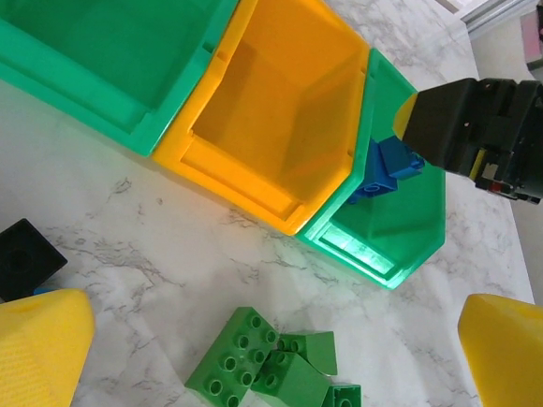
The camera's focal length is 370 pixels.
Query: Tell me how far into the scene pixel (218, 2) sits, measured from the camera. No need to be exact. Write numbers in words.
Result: Twenty-four centimetres.
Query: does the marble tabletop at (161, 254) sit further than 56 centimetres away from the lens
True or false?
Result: False.
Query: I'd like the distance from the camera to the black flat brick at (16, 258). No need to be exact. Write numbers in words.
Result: Eighteen centimetres.
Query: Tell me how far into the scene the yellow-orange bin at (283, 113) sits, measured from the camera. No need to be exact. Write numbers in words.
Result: Thirty-five centimetres.
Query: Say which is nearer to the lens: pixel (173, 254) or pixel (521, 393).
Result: Pixel (521, 393).
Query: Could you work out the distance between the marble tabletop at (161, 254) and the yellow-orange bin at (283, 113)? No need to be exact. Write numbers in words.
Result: Eighteen centimetres.
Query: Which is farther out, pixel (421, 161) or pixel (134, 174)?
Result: Pixel (421, 161).
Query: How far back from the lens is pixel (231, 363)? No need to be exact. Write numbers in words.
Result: Twenty-four centimetres.
